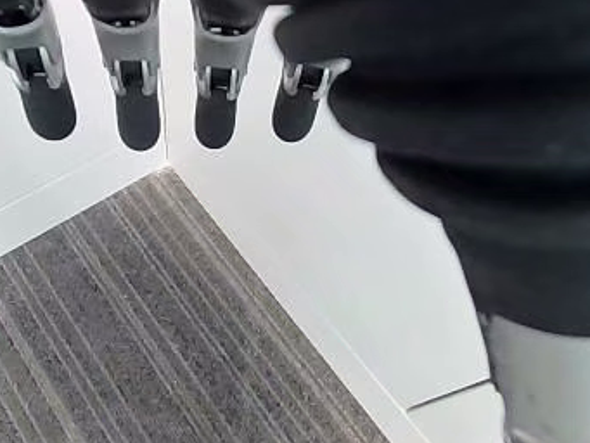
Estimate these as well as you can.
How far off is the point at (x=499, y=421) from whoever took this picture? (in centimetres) Roughly 40.1 cm.
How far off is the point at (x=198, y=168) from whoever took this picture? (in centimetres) Roughly 63.7 cm.
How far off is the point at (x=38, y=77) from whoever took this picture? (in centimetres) Roughly 13.2 cm.
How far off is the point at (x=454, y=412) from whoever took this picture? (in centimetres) Roughly 45.4 cm.
